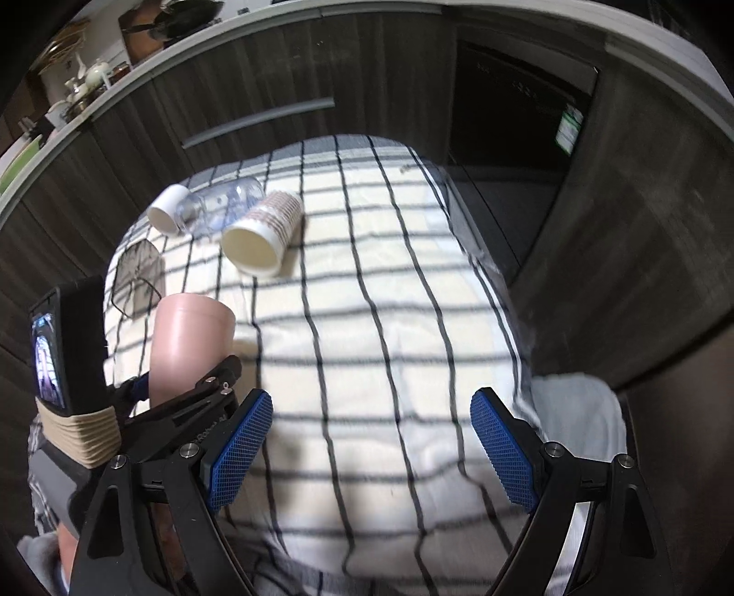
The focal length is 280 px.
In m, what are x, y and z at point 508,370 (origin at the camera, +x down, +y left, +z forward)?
(0.049, -0.123, 0.227)

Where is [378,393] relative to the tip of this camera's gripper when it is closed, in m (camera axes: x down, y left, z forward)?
(0.028, -0.006, 0.099)

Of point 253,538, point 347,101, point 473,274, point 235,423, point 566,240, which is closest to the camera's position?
point 235,423

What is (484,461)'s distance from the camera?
173 mm

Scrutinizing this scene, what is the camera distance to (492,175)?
2.156 feet

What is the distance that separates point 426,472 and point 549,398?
111mm

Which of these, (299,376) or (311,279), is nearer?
(299,376)

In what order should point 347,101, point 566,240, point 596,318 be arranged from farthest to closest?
point 347,101 → point 566,240 → point 596,318

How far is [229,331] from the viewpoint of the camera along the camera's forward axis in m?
0.203

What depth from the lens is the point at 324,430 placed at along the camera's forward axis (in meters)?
0.215

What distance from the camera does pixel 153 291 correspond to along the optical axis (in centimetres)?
30.6

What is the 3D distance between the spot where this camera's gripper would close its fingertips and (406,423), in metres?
0.101

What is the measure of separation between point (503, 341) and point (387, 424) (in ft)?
0.422

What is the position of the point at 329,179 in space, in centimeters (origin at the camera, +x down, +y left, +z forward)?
(-20.0, 6.1, 38.2)

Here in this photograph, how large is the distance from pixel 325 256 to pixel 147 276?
0.886ft

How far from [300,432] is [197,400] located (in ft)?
0.320

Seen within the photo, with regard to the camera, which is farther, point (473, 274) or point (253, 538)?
point (473, 274)

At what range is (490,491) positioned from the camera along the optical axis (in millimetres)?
153

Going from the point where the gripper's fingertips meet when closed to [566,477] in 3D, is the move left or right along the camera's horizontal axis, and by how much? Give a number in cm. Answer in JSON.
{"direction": "right", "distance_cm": 5.3}

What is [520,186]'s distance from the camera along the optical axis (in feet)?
1.751

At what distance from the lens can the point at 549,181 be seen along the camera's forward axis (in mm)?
418

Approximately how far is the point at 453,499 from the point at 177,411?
192 mm

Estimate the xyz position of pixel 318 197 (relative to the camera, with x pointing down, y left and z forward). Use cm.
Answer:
(-16.1, 7.1, 36.1)

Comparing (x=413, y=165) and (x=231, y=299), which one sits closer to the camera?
(x=231, y=299)

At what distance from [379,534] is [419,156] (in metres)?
0.488

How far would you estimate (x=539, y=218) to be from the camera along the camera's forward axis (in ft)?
1.615

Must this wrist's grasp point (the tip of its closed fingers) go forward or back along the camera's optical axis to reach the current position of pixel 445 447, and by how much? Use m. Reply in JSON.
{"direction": "forward", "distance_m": 0.067}
